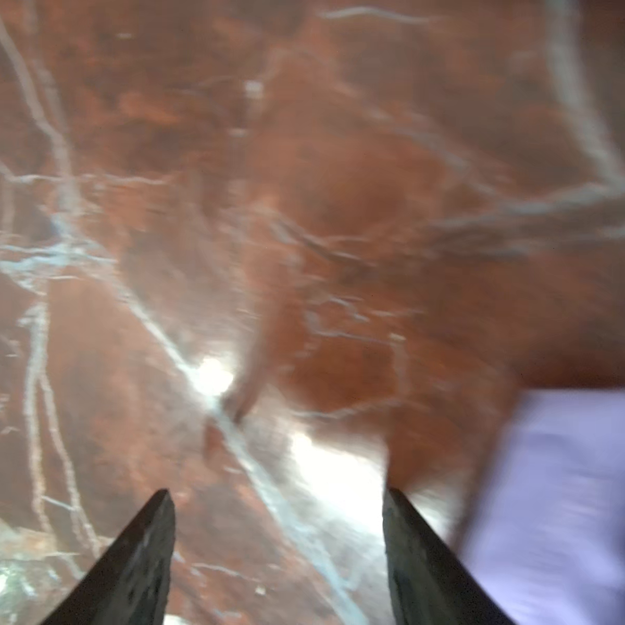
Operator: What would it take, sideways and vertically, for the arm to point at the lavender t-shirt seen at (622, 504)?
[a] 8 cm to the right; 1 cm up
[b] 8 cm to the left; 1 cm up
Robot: a
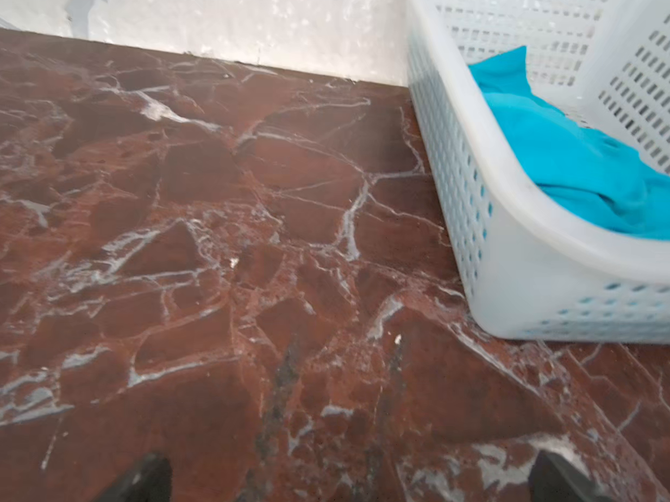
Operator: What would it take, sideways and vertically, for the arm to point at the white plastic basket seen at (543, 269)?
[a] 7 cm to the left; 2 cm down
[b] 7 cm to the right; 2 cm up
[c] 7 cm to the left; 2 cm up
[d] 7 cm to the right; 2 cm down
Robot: b
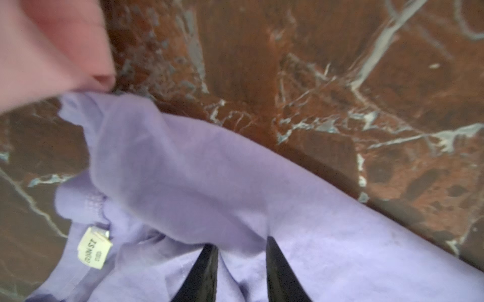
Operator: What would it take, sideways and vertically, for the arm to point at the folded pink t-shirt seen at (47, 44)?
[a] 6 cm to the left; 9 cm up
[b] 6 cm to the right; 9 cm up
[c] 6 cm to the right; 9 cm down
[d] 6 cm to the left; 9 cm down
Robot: a
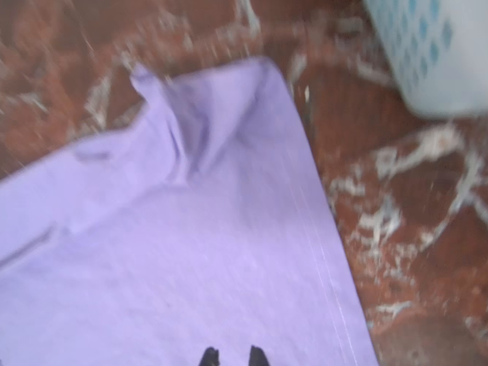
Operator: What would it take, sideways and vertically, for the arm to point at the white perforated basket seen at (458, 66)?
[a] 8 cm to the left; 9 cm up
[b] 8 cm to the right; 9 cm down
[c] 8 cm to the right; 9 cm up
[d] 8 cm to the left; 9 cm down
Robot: c
